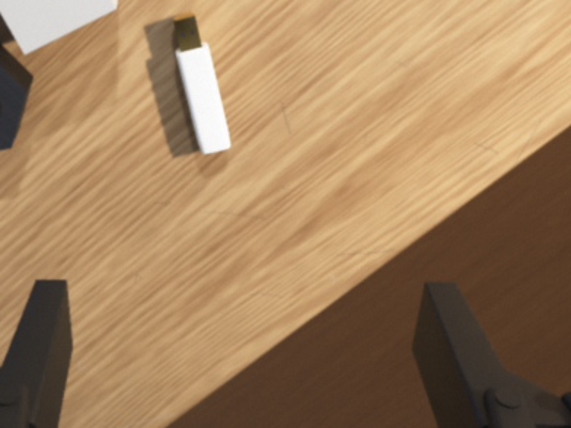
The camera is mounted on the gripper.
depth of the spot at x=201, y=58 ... 29.1 cm
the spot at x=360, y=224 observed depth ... 34.3 cm
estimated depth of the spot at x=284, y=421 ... 114.7 cm
